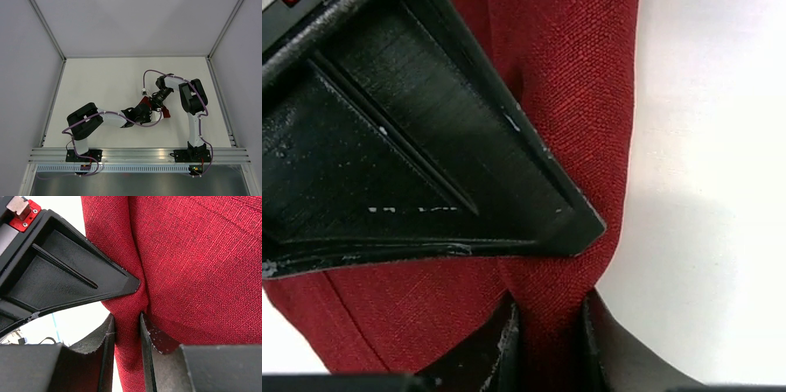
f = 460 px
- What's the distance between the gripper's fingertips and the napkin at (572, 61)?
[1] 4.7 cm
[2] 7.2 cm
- [2] 7.2 cm
